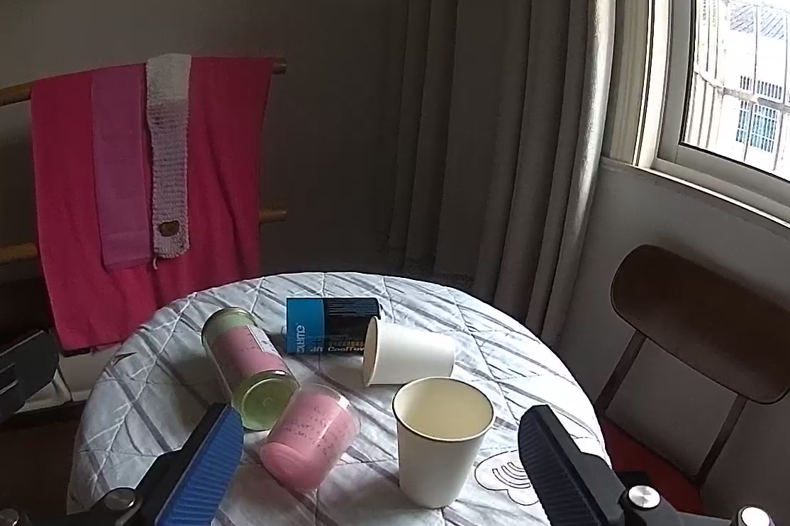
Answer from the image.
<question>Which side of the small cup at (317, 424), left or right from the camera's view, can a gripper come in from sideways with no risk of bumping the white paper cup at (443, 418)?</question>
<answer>left</answer>
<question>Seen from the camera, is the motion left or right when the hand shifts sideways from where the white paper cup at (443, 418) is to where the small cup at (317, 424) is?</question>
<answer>left</answer>
